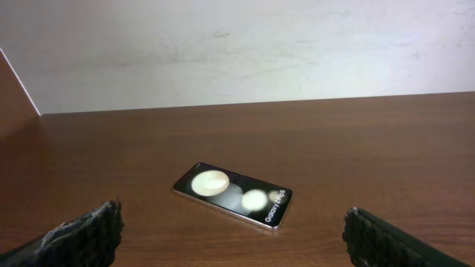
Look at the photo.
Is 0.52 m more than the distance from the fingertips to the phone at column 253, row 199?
yes
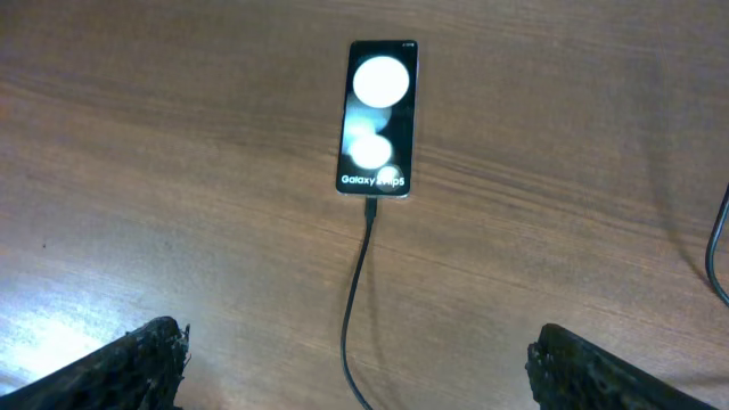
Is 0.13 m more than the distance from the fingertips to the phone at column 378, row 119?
no
